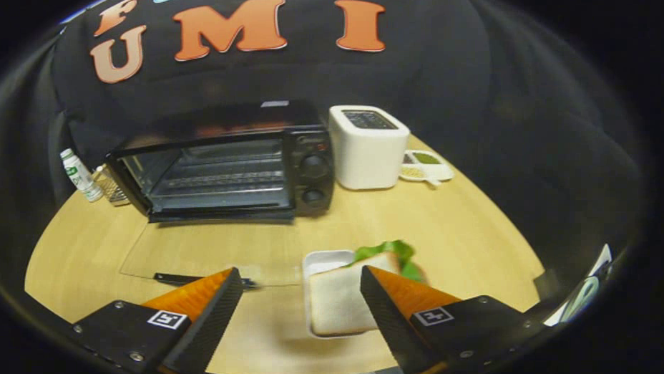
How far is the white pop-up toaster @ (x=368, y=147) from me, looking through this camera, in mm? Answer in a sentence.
The estimated depth of the white pop-up toaster @ (x=368, y=147) from the camera is 431 millimeters.
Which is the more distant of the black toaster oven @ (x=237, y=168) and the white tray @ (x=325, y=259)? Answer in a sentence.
Of the black toaster oven @ (x=237, y=168) and the white tray @ (x=325, y=259), the one farther from the camera is the black toaster oven.
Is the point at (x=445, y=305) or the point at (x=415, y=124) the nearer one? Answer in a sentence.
Between the point at (x=445, y=305) and the point at (x=415, y=124), the one closer to the camera is the point at (x=445, y=305).
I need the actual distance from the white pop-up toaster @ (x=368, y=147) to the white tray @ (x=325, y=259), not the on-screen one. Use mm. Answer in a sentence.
The direct distance between the white pop-up toaster @ (x=368, y=147) and the white tray @ (x=325, y=259) works out to 244 millimeters.
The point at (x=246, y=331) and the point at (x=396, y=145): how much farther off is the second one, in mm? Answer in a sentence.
Subtracting the depth of the point at (x=246, y=331) from that of the point at (x=396, y=145) gives 207 millimeters.
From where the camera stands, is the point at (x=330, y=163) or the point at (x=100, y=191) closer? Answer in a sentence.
Checking the point at (x=330, y=163) against the point at (x=100, y=191), the one with less depth is the point at (x=330, y=163).
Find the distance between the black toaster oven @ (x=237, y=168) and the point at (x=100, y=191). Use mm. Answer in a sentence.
The real-world distance between the black toaster oven @ (x=237, y=168) and the point at (x=100, y=191) is approximately 474 millimeters.
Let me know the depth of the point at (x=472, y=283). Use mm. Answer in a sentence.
The camera is separated from the point at (x=472, y=283) by 311 millimeters.
